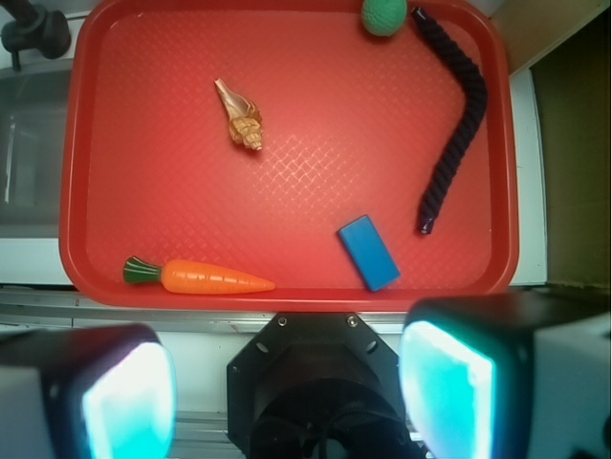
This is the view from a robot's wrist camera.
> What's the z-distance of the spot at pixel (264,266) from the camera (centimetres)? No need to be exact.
~28 cm.
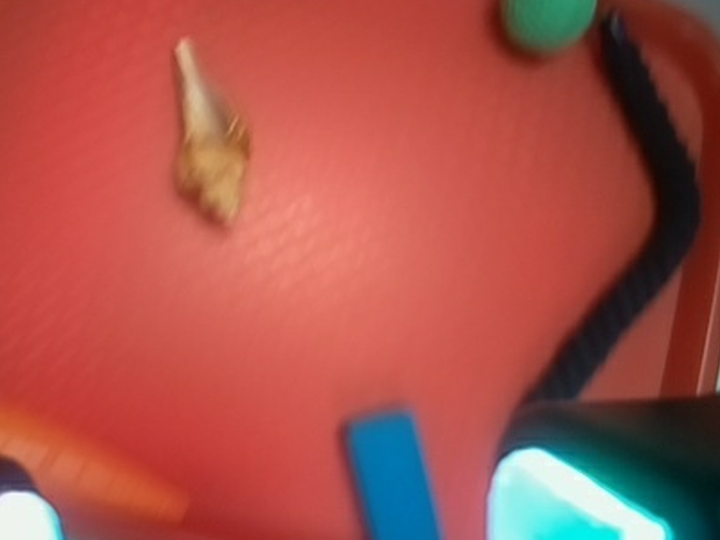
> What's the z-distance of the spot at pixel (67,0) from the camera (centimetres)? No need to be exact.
~24 cm.
